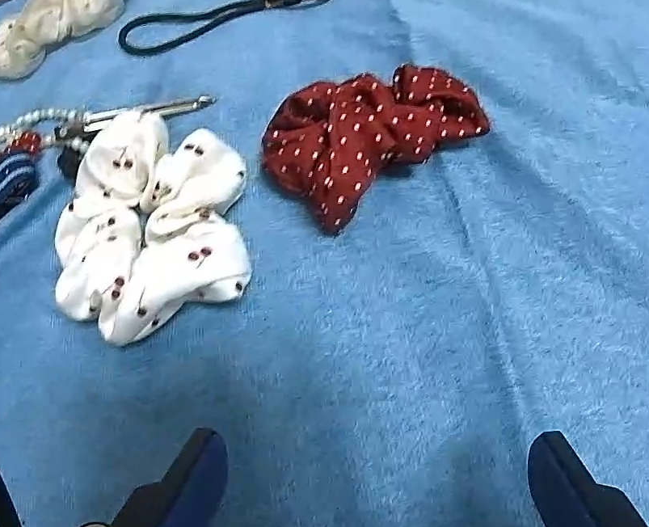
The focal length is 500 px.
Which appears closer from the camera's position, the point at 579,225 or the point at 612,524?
the point at 612,524

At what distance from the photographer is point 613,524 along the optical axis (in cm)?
6.7

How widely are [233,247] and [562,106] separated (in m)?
0.17

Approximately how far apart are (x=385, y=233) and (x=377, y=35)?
0.467 ft

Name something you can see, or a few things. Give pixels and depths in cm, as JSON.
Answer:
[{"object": "dark red dotted scrunchie", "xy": [370, 135], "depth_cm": 17.5}, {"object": "white cherry-print scrunchie", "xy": [152, 232], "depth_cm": 17.7}, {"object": "black elastic", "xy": [225, 10], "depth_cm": 29.1}]

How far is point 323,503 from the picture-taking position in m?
0.13

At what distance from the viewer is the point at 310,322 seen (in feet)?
0.55

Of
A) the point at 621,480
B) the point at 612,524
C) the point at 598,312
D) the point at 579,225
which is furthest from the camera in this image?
the point at 579,225

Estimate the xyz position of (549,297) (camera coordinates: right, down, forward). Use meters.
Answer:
(0.079, 0.011, 0.163)

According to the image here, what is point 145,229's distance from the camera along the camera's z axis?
0.18 meters

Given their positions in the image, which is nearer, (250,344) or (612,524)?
(612,524)

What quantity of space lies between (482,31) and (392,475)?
0.24m

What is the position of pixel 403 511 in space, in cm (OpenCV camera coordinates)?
(2.2, 7.2, 13.0)

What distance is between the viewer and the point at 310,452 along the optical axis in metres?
0.14

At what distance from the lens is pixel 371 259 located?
0.594ft

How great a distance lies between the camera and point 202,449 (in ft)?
0.32

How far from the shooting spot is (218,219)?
17.5cm
